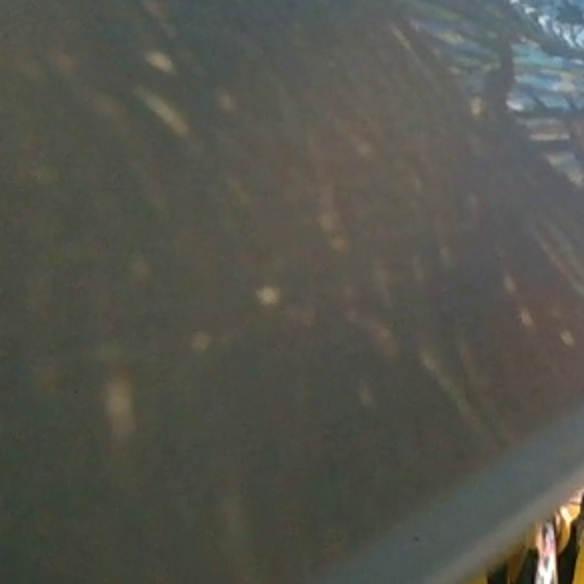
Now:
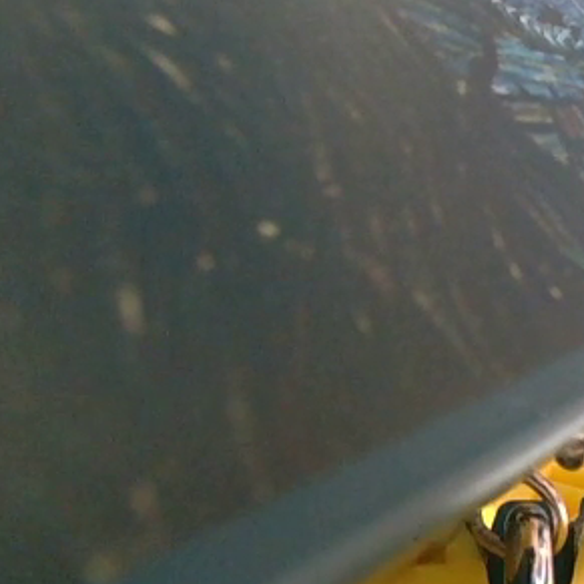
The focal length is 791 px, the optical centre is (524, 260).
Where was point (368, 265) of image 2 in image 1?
moved
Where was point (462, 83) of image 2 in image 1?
moved
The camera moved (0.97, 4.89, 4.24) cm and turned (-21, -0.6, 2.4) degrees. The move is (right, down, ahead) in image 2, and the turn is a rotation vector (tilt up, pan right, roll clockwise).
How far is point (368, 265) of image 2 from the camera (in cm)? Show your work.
Same point in image 1: it moved, so can't triangulate
Estimated depth ≈ 5.5 cm
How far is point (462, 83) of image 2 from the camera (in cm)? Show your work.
Same point in image 1: it moved, so can't triangulate
Estimated depth ≈ 7.4 cm
